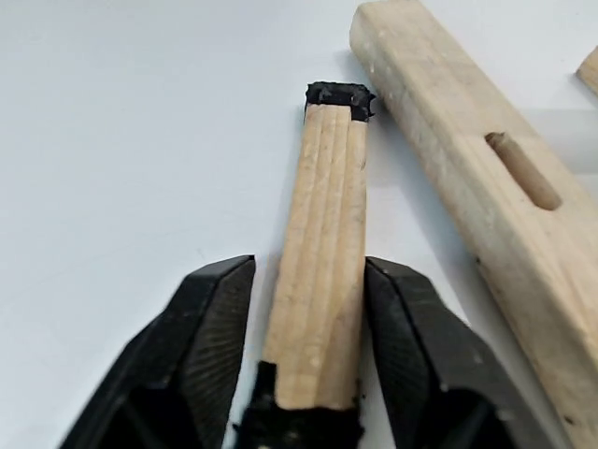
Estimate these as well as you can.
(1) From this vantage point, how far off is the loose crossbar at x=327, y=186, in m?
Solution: Approx. 0.102 metres
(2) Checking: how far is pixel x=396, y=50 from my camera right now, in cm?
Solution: Approx. 12.7 centimetres
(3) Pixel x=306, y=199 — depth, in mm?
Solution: Approx. 99 millimetres
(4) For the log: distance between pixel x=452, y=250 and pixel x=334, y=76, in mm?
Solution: Approx. 111 millimetres
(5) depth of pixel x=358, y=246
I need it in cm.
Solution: Approx. 9.1 centimetres
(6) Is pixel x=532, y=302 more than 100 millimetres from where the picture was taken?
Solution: No
